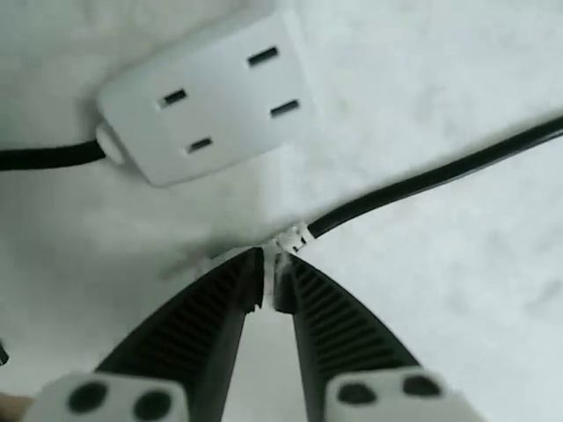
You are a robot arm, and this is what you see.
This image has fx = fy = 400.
Q: Suppose the image is mirrored so that its left and right trade places. Is the plug lead at (439, 176) then on the right or left side?
A: Left
Q: Which direction, right or left, should a viewer glance to move from the white outlet socket over to the plug lead at (439, 176) in this picture?
A: Right
Q: If a crop box centered on the white outlet socket were slid until it was centered on the socket lead at (44, 156), would it slide left or right?
A: Left
Q: Which horizontal direction in the camera image points from the socket lead at (44, 156) toward the two-prong plug: right or left?
A: Right
